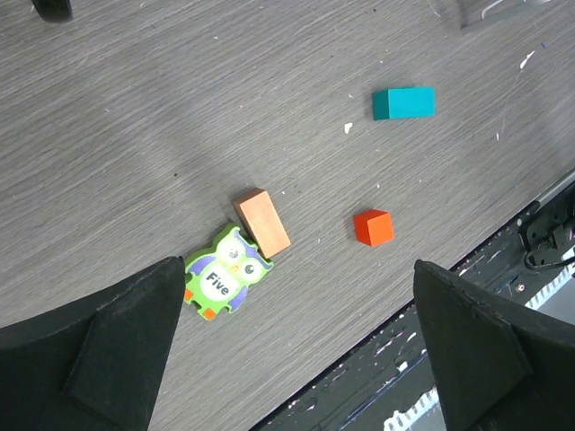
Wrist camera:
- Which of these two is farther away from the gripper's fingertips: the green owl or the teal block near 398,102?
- the teal block
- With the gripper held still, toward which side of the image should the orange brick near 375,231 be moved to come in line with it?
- left
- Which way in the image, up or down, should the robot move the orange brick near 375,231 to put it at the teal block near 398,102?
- up
